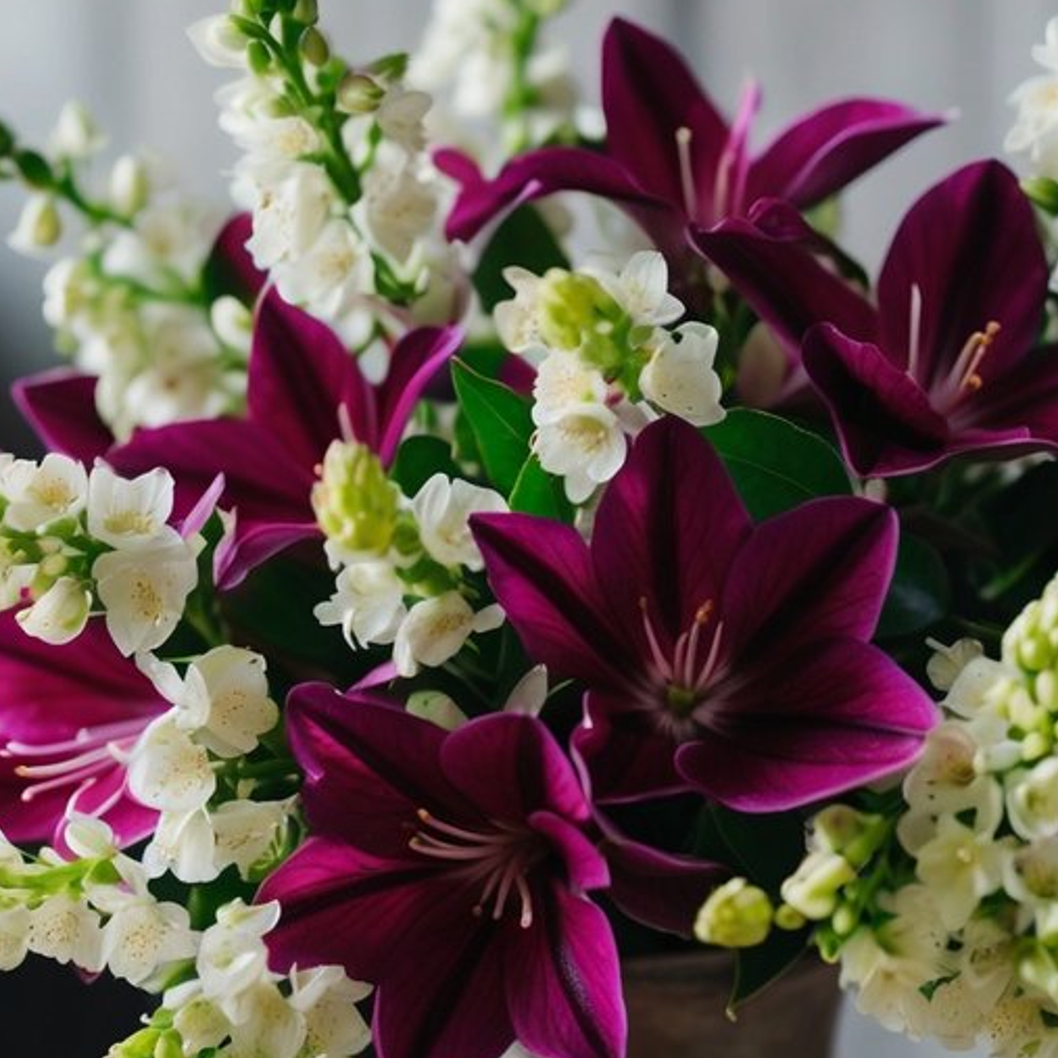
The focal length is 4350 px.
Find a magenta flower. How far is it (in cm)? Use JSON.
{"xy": [685, 153], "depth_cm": 110.7}
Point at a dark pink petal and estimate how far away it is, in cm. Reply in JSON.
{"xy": [810, 731], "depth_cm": 99.7}
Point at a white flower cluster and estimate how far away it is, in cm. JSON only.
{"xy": [1004, 862], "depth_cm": 96.1}
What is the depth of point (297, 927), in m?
1.00
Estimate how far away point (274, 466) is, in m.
1.08
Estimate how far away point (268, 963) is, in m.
1.00
